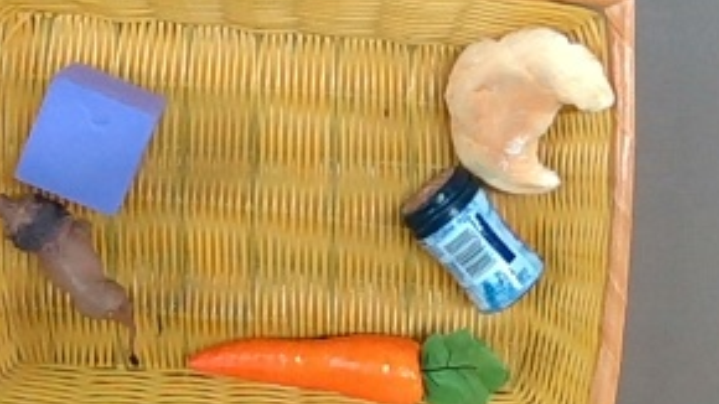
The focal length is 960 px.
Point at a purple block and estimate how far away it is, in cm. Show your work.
Location: (97, 120)
Opposite edges: (66, 197), (113, 77)
Apparent span = sqrt((113 - 66)^2 + (197 - 77)^2) = 129 px
True span: about 7.2 cm
Distance from the camera = focal length * true span / apparent span = 960 * 7.2 / 129 = 53.6 cm
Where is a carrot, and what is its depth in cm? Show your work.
Location: (373, 368)
Opposite edges: (208, 347), (420, 374)
Apparent span = sqrt((420 - 208)^2 + (374 - 347)^2) = 214 px
True span: about 13.0 cm
Distance from the camera = focal length * true span / apparent span = 960 * 13.0 / 214 = 58.3 cm
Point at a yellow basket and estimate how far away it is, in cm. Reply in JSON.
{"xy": [301, 75], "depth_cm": 57.6}
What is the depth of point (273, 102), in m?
0.578
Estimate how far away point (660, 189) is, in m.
0.587
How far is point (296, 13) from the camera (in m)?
0.546
